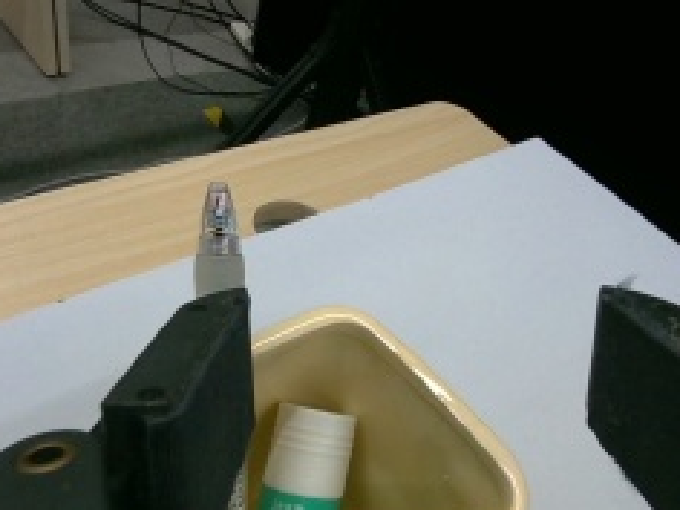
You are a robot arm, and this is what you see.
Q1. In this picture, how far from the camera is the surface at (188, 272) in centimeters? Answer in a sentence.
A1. The depth is 33 centimeters.

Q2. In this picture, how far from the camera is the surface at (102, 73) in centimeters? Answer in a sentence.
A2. The depth is 166 centimeters.

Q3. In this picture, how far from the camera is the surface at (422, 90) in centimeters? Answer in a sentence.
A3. The depth is 136 centimeters.

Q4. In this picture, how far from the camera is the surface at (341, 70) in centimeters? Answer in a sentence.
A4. The depth is 141 centimeters.

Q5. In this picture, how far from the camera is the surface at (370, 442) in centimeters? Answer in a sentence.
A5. The depth is 20 centimeters.

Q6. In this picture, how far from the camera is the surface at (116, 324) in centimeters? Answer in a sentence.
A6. The depth is 30 centimeters.

